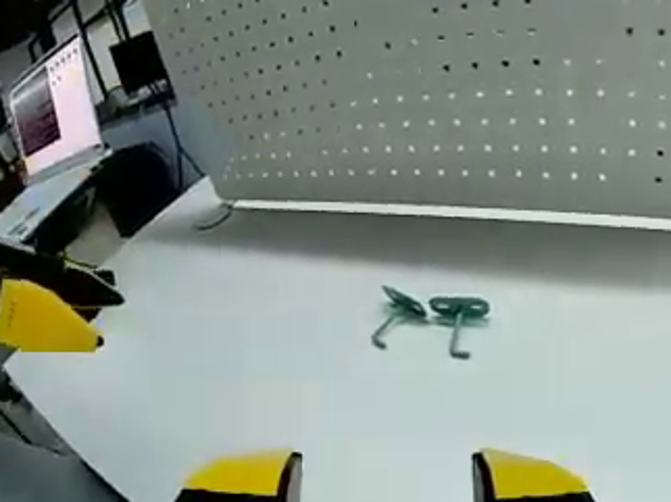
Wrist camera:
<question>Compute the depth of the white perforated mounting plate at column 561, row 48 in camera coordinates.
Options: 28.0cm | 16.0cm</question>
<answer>28.0cm</answer>
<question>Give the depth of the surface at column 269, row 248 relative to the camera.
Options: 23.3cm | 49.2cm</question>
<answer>49.2cm</answer>
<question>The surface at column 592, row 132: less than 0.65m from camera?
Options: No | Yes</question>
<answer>Yes</answer>
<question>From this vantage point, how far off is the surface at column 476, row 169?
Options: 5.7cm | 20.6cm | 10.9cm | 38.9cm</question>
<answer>38.9cm</answer>
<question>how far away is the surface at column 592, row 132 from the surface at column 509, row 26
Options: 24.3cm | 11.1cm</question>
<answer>11.1cm</answer>
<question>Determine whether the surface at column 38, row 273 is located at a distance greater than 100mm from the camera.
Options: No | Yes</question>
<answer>Yes</answer>
